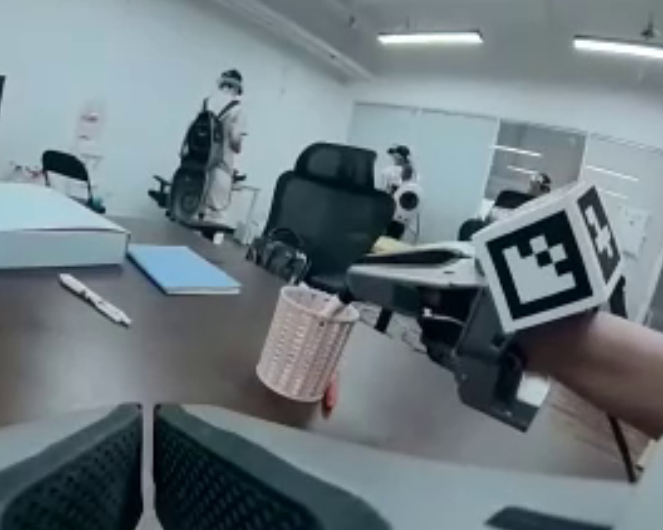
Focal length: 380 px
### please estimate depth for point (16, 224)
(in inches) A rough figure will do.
16 in, roughly.

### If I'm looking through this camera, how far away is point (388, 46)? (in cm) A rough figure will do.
About 557 cm.

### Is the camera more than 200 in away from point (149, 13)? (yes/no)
No

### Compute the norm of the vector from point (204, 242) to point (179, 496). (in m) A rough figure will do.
They're about 0.92 m apart.

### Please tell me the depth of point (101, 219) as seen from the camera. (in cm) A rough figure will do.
58 cm.

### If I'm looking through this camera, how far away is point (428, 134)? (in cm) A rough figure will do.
532 cm.

